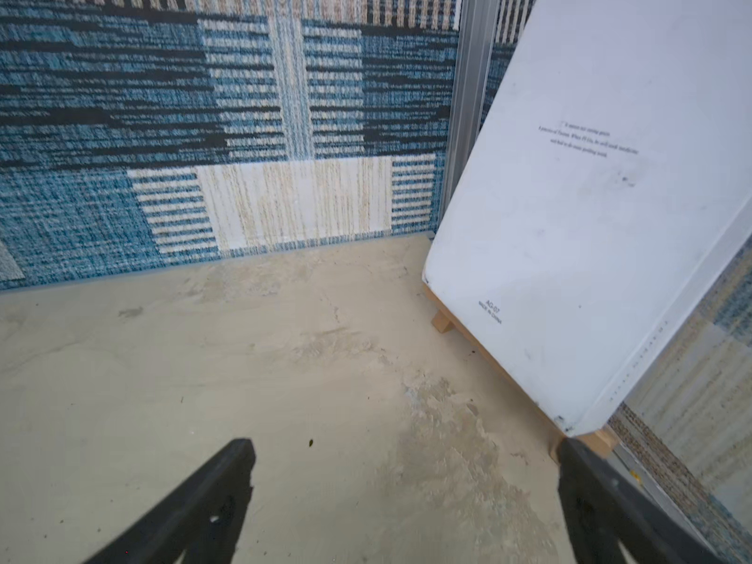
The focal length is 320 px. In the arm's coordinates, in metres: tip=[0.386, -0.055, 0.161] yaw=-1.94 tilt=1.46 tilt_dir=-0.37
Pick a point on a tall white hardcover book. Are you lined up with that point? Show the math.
Tall white hardcover book: at (593, 220)
Spot straight below the gripper: below the image
Gap right in the image ≈ 0.107 m
Gap up in the image ≈ 0.122 m
Image right, in the arm's axes = (cos(yaw), sin(yaw)) = (cos(-1.94), sin(-1.94)) = (-0.361, -0.933)
Image up, in the arm's axes = (-sin(yaw), cos(yaw)) = (0.933, -0.361)
Move = gap right · image right + gap up · image up = 0.107 · (-0.361, -0.933) + 0.122 · (0.933, -0.361) = (0.075, -0.144) m
Target = tip + move = (0.386, -0.055) + (0.075, -0.144) = (0.461, -0.199) m
Length of the move = √(0.075² + (-0.144)²) = 0.162 m
Lined up (within 0.02 m)? 0.162 ≥ 0.02, so no
